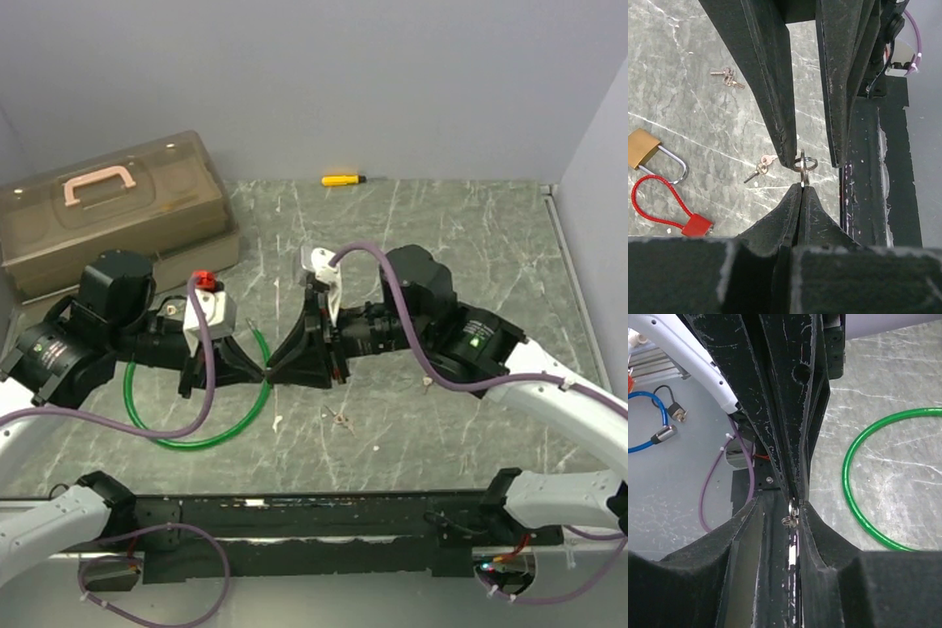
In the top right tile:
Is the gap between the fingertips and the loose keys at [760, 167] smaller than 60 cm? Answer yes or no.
Yes.
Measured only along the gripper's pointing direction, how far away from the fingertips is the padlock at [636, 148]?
20.7 cm.
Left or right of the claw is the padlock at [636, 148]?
Left.
